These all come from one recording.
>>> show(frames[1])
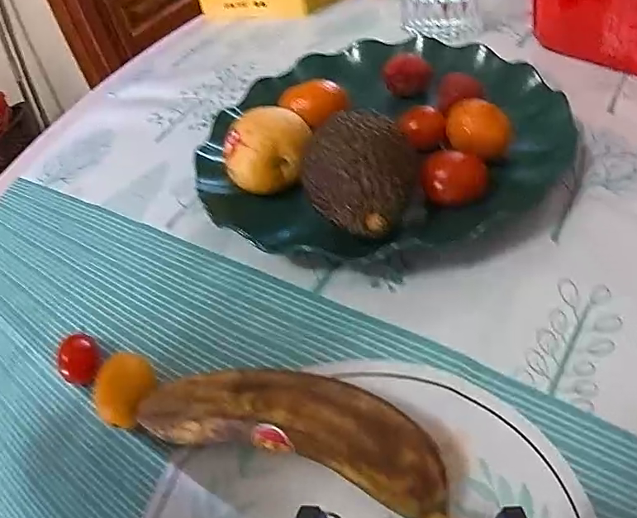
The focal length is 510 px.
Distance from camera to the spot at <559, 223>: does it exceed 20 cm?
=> Yes
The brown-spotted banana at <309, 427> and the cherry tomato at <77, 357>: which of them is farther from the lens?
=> The cherry tomato
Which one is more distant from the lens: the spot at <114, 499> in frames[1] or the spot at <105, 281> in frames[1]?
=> The spot at <105, 281> in frames[1]
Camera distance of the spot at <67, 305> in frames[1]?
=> Approximately 31.1 cm
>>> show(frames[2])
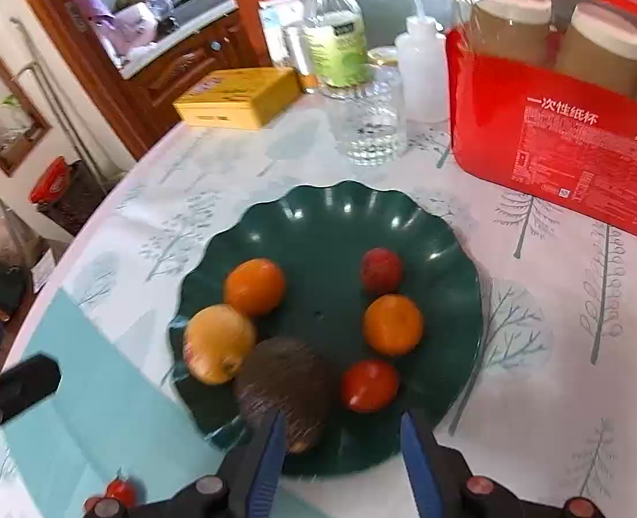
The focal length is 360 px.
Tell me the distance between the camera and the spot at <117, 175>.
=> Approximately 137.7 cm
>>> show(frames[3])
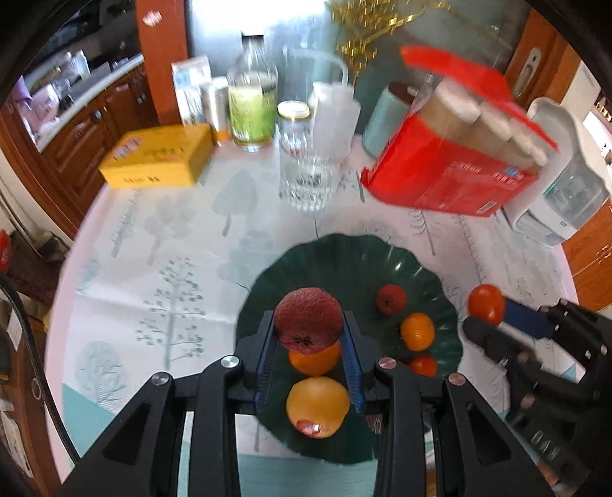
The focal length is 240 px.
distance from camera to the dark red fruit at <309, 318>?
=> Approximately 10.0 cm
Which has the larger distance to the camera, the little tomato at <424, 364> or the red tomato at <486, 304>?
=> The little tomato
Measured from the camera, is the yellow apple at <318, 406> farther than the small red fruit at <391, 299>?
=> No
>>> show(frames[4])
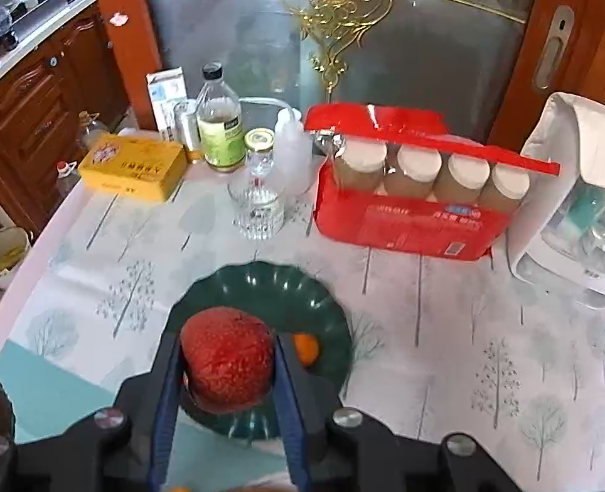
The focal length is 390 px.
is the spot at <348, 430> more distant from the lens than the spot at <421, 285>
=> No
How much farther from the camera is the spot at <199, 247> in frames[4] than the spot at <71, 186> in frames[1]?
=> 15.7 cm
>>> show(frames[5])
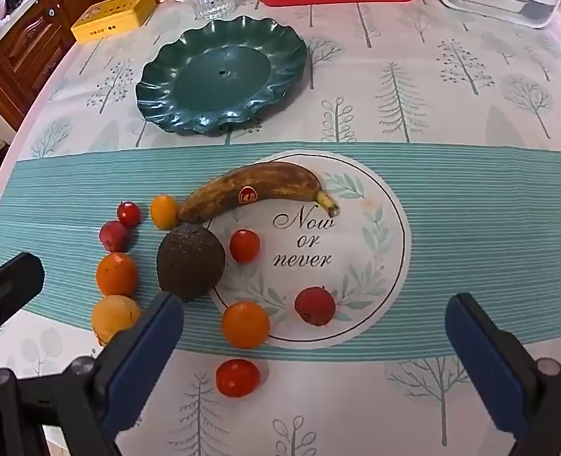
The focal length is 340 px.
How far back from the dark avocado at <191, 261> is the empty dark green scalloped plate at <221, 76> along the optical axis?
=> Approximately 15.8 cm
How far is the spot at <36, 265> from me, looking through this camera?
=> Approximately 11.5 cm
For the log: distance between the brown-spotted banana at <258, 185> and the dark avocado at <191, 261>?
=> Approximately 9.9 cm
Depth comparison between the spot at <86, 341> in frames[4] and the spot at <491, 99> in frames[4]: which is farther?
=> The spot at <491, 99> in frames[4]
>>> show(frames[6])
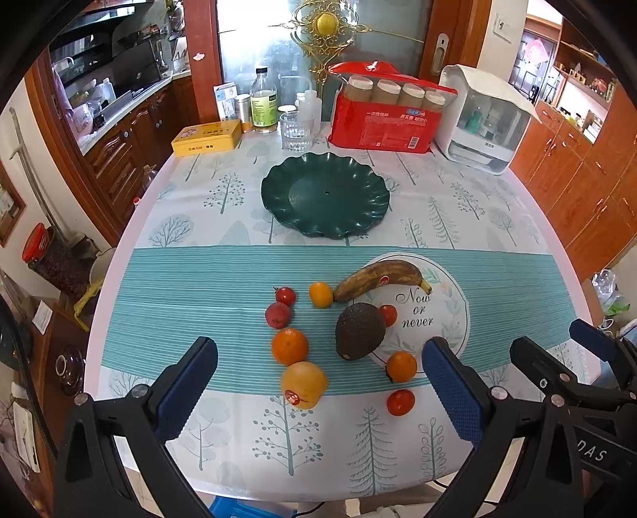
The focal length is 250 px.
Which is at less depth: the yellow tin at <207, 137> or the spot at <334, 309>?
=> The spot at <334, 309>
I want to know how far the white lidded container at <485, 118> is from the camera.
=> Approximately 46.4 cm
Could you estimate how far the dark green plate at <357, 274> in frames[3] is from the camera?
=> Approximately 25.6 cm
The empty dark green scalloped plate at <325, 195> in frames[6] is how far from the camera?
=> Approximately 45.4 cm
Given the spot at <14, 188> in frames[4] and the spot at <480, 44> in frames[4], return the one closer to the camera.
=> The spot at <480, 44> in frames[4]
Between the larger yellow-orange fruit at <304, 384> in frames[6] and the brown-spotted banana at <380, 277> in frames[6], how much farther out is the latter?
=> Approximately 9.8 cm
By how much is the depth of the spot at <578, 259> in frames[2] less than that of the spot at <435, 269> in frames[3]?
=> 3.9 cm
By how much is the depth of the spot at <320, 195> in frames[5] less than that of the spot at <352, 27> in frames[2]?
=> 4.9 cm
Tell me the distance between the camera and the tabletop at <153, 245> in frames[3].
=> Approximately 25.6 cm
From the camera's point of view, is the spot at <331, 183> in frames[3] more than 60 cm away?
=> No
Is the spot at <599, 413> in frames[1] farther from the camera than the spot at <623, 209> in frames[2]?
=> No
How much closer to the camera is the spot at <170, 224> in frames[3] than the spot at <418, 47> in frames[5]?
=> 14.2 cm
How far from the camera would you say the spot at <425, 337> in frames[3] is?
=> Approximately 20.5 cm
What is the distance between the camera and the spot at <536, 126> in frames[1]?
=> Approximately 29.7 cm
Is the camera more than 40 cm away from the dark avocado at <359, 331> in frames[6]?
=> No
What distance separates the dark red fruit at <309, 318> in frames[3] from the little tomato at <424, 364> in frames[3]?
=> Approximately 17.1 cm
